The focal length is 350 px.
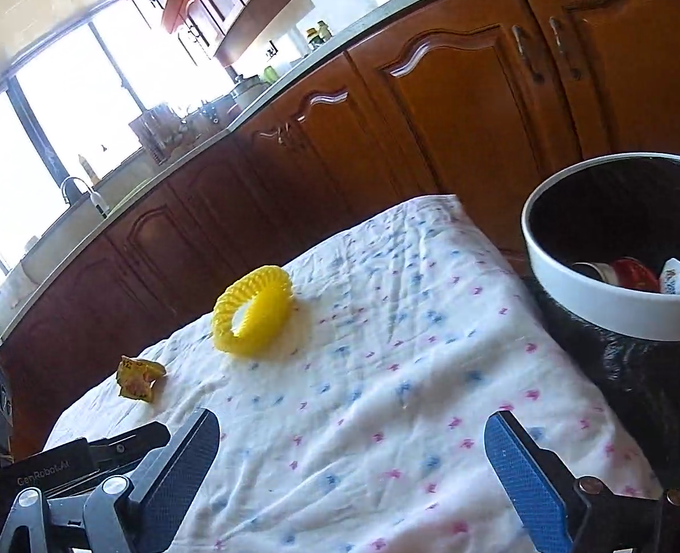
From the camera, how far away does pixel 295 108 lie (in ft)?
3.258

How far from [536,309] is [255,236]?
1442mm

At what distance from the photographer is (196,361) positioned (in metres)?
0.380

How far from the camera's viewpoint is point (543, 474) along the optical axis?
0.067m

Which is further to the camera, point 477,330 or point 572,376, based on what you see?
point 477,330

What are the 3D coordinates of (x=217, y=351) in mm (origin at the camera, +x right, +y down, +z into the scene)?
(-140, 83, 373)

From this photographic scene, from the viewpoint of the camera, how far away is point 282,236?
1600 mm

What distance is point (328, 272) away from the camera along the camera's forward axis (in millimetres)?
377

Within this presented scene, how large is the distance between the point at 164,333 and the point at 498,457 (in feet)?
5.016

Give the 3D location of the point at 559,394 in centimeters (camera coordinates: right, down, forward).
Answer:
(10.5, 5.4, 13.6)

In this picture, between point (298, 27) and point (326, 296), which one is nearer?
point (326, 296)

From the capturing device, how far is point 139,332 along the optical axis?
1.307 m

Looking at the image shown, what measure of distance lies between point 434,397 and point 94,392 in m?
0.648

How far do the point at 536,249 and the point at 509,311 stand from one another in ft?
0.137

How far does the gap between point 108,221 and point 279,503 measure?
1411 mm

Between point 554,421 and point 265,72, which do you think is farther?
point 265,72

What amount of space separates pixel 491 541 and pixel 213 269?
1.494 meters

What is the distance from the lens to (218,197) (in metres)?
1.420

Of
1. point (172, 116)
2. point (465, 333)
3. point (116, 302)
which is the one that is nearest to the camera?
point (465, 333)

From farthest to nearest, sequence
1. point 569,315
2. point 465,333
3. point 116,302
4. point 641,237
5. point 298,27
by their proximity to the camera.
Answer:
1. point 298,27
2. point 116,302
3. point 641,237
4. point 465,333
5. point 569,315

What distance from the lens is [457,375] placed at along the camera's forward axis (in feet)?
0.588

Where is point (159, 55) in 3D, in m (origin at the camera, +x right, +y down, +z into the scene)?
(-1.098, -1.390, 1.628)

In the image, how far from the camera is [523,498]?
7.2cm
